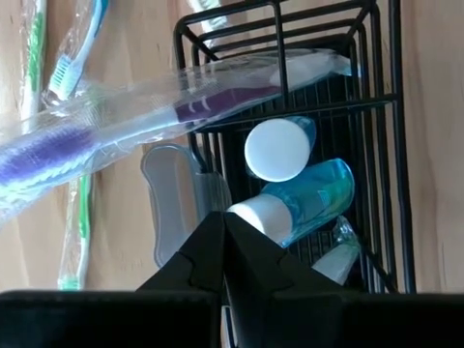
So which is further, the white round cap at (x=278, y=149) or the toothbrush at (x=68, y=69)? The toothbrush lies farther out.
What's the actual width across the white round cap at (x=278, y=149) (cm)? Somewhere near 2.3 centimeters.
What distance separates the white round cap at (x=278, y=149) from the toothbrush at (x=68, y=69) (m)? I get 0.185 meters.
